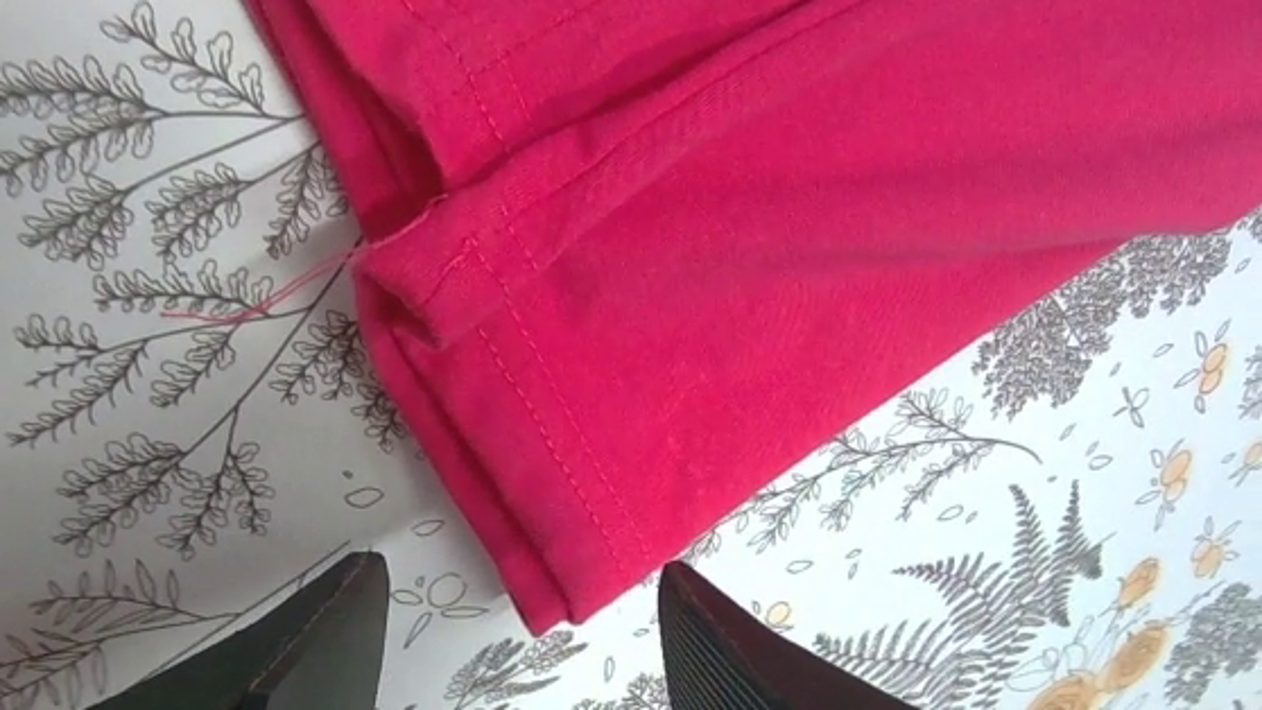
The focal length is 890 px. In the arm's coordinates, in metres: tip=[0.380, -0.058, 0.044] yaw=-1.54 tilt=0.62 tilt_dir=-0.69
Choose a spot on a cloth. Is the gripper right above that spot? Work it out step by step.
Cloth: pixel (614, 134)
Where the gripper would land: (468, 522)
Offset right in the image ≈ 0.021 m
Offset up in the image ≈ 0.069 m
Image right, in the arm's axes = (cos(yaw), sin(yaw)) = (cos(-1.54), sin(-1.54)) = (0.031, -1.000)
Image up, in the arm's axes = (-sin(yaw), cos(yaw)) = (1.000, 0.031)
Move = offset right × image right + offset up × image up = 0.021 × (0.031, -1.000) + 0.069 × (1.000, 0.031) = (0.070, -0.019) m
New position = tip + move = (0.380, -0.058) + (0.070, -0.019) = (0.450, -0.077) m
Distance to move = √(0.070² + (-0.019)²) = 0.073 m
Lined up (within 0.02 m)? 0.073 ≥ 0.02, so no
